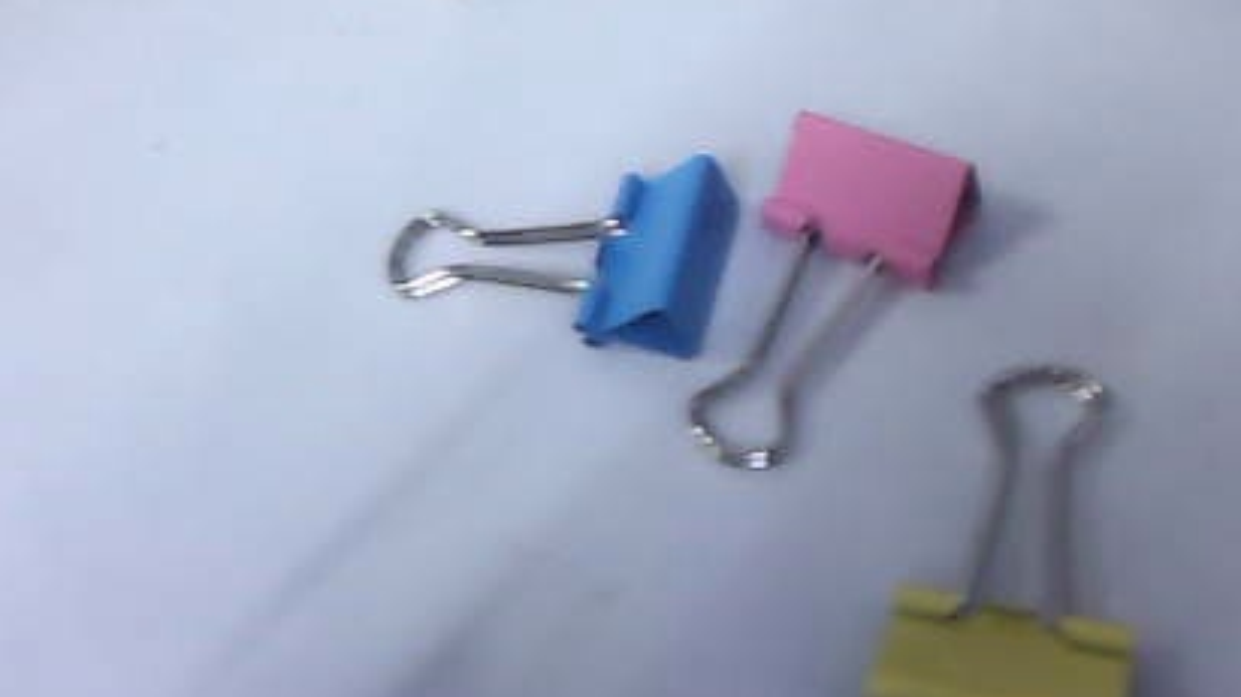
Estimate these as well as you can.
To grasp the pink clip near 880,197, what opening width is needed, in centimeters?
1.6
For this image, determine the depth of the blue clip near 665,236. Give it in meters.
0.179
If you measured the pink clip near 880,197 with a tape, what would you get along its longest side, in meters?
0.025
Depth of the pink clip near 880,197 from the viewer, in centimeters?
17.8
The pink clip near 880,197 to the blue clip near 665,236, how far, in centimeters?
2.8
